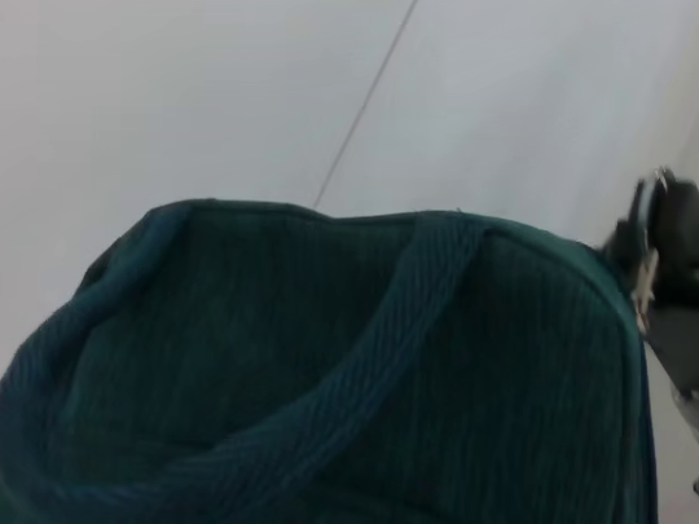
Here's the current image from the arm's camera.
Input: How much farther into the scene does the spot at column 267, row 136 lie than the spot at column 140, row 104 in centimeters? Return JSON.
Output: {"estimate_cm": 9.7}
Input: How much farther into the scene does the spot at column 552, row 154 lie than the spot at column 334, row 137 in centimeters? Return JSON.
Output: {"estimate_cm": 36.9}
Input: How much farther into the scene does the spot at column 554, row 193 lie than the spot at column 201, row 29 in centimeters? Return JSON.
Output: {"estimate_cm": 57.1}
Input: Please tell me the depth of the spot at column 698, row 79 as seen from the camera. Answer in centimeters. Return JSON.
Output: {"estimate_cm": 143.4}
